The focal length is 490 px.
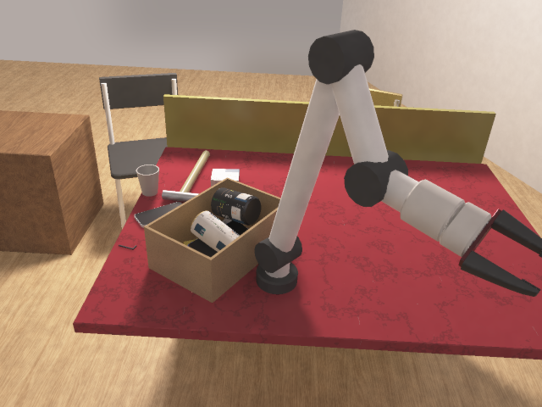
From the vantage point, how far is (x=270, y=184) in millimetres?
1545

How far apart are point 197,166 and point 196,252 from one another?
585 millimetres

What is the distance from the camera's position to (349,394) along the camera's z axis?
199.4 centimetres

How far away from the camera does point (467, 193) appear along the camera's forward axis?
1545 mm

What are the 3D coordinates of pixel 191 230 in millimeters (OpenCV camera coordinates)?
(-191, 64, 1178)

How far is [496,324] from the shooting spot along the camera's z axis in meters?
1.059

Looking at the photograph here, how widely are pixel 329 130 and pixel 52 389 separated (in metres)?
1.710

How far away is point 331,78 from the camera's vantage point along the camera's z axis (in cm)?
77.6

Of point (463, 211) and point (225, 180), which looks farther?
point (225, 180)

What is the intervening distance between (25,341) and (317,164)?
6.059 ft

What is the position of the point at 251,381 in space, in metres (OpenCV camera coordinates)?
(-0.083, 0.738, 2.031)

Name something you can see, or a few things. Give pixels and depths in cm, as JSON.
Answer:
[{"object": "cup", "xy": [148, 179], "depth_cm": 141.5}, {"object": "hammer", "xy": [188, 183], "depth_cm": 147.9}, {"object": "can", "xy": [212, 231], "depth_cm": 115.0}]

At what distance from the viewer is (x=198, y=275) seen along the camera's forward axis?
106.7cm

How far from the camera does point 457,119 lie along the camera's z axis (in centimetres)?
172.1

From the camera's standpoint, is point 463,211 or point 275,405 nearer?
point 463,211

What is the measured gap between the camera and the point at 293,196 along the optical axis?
961mm

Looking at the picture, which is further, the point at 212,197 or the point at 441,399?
the point at 441,399

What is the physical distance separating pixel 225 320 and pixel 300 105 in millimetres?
924
